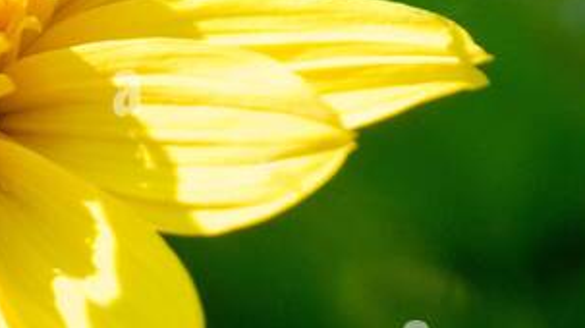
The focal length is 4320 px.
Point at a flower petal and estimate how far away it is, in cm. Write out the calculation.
Location: (306, 43)
Opposite edges: (55, 22), (477, 70)
Size in pixels = √((477 − 55)² + (70 − 22)²) = 425 px
Real size ≈ 2.2 cm
Distance = focal length × real size ÷ size in pixels = 4320 × 2.2 ÷ 425 = 22.4 cm
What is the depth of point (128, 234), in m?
0.229
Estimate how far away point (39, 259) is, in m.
0.234
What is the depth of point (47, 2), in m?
0.246
